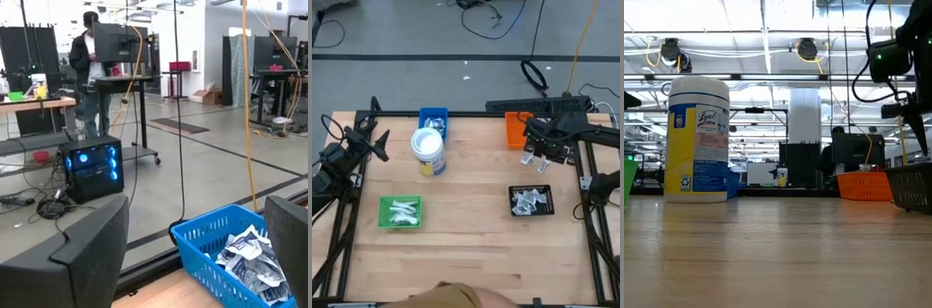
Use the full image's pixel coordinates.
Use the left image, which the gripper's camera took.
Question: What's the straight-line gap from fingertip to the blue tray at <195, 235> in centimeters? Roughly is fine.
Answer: 25 cm

